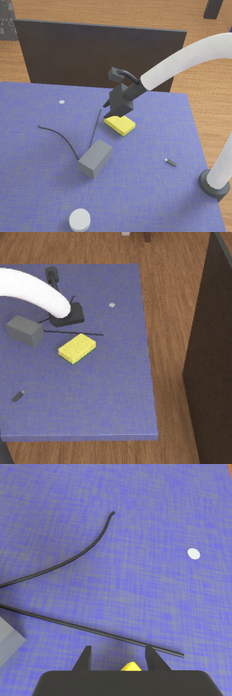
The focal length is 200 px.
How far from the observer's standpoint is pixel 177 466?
45.3 cm

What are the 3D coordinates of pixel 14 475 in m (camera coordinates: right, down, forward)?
(-0.184, -0.186, 0.349)

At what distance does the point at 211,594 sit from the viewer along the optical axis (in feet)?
1.016

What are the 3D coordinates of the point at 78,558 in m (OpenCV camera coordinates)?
(-0.057, -0.032, 0.295)

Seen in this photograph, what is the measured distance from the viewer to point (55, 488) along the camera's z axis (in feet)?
1.159

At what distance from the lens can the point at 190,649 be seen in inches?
10.39

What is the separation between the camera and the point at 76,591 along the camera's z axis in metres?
0.271

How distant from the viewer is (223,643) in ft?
0.907

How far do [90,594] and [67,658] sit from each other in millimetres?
86

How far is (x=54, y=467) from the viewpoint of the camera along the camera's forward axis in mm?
379

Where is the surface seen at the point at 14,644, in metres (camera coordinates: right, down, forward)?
(-0.108, 0.068, 0.207)

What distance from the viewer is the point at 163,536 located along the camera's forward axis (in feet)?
1.139

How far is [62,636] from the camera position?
0.240 m
